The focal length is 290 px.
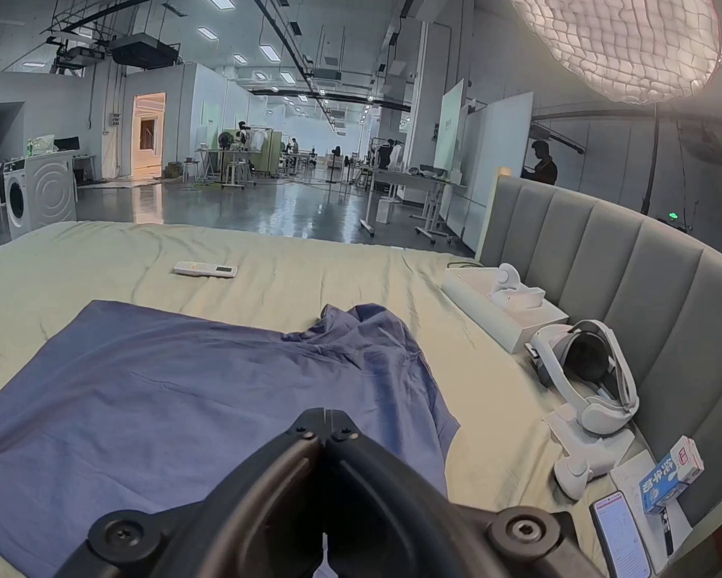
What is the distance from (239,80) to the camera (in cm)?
567.1

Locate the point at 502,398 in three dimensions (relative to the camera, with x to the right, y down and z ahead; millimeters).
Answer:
(236, 176, 424)

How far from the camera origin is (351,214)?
4137 mm

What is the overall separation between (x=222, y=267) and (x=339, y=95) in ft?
23.013

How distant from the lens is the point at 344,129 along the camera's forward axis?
633.0 centimetres

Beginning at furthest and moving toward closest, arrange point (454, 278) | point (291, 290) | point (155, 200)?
point (155, 200), point (454, 278), point (291, 290)

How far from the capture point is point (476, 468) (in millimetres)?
301

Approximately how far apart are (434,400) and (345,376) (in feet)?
0.445

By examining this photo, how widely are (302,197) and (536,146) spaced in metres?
3.920

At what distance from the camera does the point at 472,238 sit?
3.292 meters

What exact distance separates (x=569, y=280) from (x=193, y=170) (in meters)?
7.030

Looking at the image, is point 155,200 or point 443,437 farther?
point 155,200

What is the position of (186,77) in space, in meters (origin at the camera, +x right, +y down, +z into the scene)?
(-3.902, -5.043, 4.793)

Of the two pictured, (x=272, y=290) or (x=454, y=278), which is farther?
(x=454, y=278)

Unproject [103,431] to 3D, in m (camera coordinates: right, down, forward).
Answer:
(-0.291, 0.168, 0.218)

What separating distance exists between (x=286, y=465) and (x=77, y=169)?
26.659 ft

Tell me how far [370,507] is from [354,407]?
0.322 m

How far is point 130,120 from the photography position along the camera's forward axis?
189.25 inches

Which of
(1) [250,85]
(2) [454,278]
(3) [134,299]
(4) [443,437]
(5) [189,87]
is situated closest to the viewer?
(4) [443,437]

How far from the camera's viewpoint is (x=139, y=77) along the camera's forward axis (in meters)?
4.427

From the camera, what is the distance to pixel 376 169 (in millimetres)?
3075

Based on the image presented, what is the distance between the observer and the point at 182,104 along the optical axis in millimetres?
5039

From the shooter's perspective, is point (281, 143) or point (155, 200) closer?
point (155, 200)
